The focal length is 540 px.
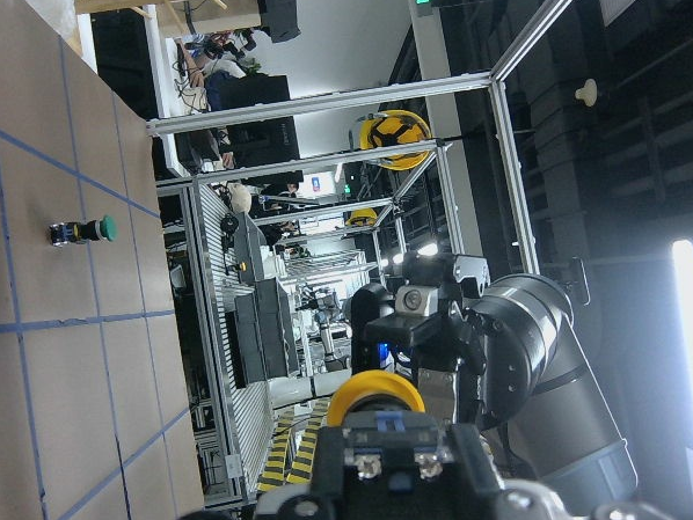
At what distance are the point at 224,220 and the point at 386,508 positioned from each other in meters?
2.31

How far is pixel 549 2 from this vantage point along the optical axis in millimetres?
1124

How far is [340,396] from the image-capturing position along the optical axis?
0.19m

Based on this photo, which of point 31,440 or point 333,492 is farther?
point 31,440

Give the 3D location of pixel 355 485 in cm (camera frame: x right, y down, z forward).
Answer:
(0.2, 5.1, 12.1)

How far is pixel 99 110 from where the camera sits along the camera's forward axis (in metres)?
1.04

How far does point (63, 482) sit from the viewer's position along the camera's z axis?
67.2 cm

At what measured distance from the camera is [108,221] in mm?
772

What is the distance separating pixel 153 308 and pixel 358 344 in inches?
36.04

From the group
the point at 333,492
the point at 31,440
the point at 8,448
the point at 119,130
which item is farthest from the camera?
the point at 119,130

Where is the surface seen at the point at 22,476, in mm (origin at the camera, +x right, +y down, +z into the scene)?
(-355, 238, 589)

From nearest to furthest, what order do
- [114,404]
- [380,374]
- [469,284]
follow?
[380,374] → [469,284] → [114,404]

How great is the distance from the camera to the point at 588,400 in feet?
1.34

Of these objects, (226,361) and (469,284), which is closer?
(469,284)

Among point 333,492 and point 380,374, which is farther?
point 380,374

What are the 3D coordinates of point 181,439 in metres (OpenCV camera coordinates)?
(-0.373, 0.406, 1.215)

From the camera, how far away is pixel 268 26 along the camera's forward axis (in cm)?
225.3

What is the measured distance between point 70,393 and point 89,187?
37.3cm

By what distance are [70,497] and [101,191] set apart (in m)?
0.53

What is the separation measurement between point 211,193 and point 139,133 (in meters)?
0.95

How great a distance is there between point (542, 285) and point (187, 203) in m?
1.70

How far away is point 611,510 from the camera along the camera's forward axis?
0.10 m

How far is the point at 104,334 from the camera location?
0.89m
